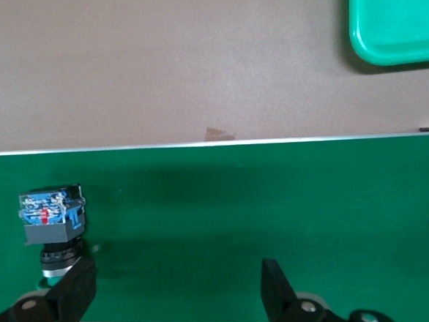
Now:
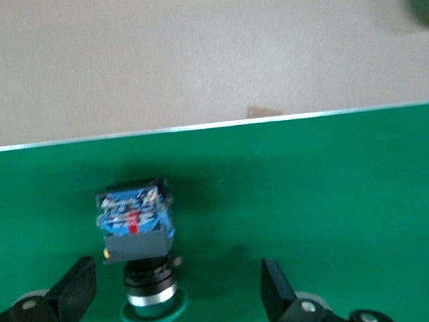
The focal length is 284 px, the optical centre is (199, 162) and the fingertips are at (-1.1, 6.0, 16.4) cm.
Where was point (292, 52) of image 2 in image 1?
[244, 86]
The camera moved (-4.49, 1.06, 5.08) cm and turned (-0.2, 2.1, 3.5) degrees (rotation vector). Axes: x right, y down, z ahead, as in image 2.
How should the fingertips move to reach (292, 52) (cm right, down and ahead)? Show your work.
Match in image 1: (244, 86)
Lens distortion: small
Corrected for the turn = (244, 86) rotated by (0.2, -2.1, -3.5) degrees = (229, 83)
Shift in x = 229 - 292 = -63 px
Pixels from centre = 229 - 199 = 30 px
Depth = (focal length * move right - pixels from centre * move ahead) / shift = (284 * (-4.49) - 30 * 5.08) / (-63) = (-1275.16 - 152.4) / (-63) = -1427.56 / (-63) = 22.7 cm
Right of the camera = (x - centre x) * depth / focal length = (292 - 199) * 22.7 / 284 = 7.4 cm
Down from the camera = (y - centre y) * depth / focal length = (52 - 162) * 22.7 / 284 = -8.8 cm
Offset = (right, down, depth) - fingertips = (7.4, -8.8, 22.7) - (-1.1, 6.0, 16.4) = (8.5, -14.8, 6.3) cm
Is that point where the fingertips would close? no
